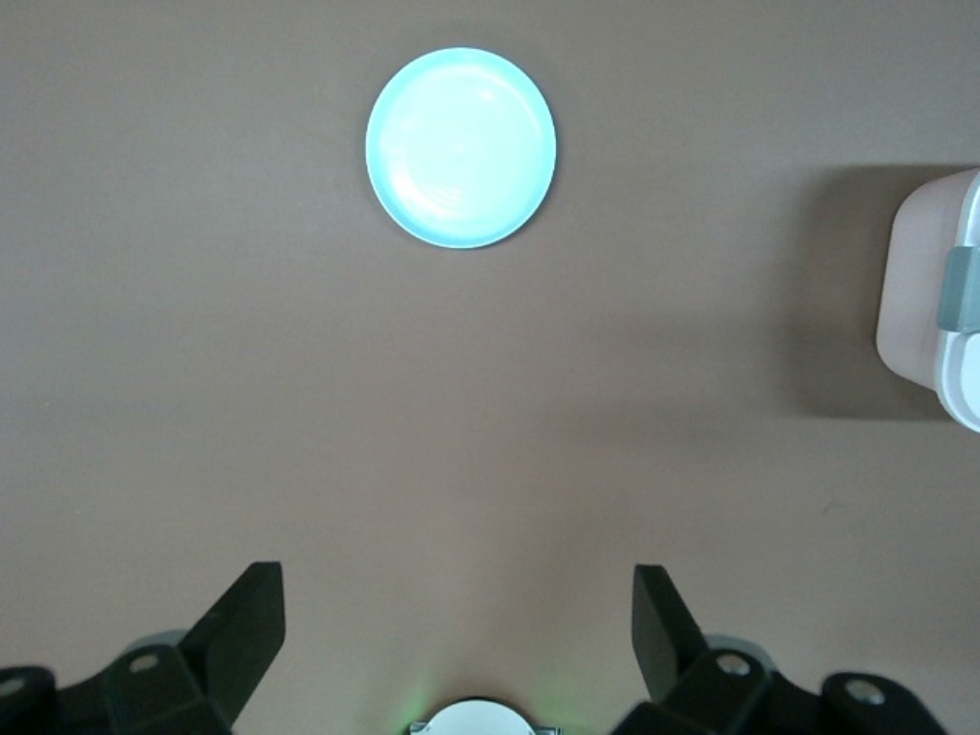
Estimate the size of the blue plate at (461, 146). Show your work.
Physical size: about 18.5 cm
Edge pixels: (460, 48), (460, 247)
Size in the image = 247 - 48 = 199 px
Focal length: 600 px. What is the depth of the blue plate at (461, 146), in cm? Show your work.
Depth = focal length * physical size / size in the image = 600 * 18.5 / 199 = 55.8 cm
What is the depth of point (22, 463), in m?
0.68
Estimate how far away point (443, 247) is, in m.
0.61
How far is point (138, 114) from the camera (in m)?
0.59
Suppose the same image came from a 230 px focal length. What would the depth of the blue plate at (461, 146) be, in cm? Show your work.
Depth = focal length * physical size / size in the image = 230 * 18.5 / 199 = 21.4 cm
